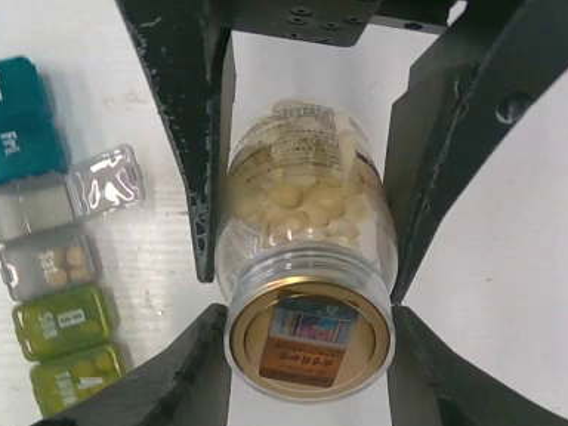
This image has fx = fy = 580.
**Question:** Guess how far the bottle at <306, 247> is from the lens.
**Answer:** I'd say 5.2 in.

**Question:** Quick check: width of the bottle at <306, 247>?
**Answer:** Roughly 1.9 in.

